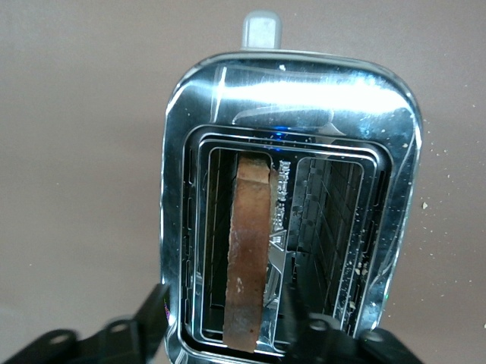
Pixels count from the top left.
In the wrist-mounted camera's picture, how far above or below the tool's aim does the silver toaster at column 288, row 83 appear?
up: 4.6 inches

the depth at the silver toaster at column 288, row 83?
6.0 inches

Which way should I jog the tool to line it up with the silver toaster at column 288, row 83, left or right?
right

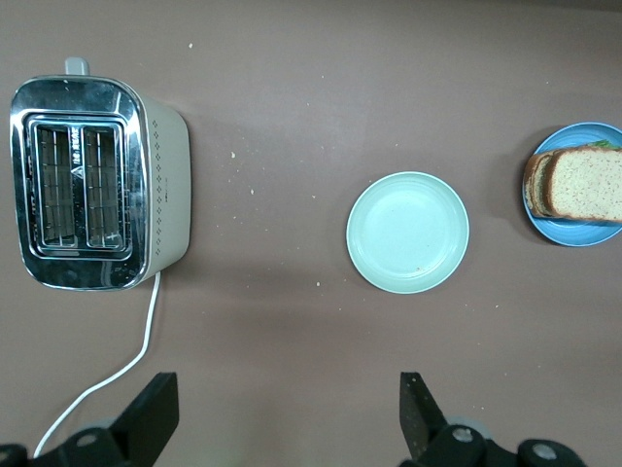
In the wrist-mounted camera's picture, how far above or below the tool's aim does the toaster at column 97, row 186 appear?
up: 3.9 inches

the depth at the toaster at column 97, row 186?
17.4 inches

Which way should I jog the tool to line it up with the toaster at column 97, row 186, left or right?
left

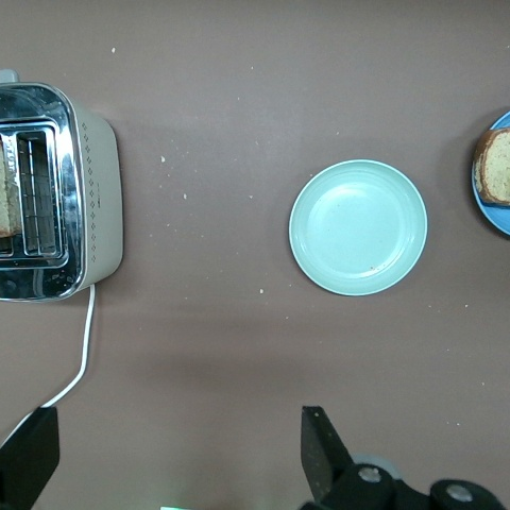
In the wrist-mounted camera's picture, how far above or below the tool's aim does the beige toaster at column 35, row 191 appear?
up: 4.5 inches

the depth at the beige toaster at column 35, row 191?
19.0 inches

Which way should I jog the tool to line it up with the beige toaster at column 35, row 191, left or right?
left

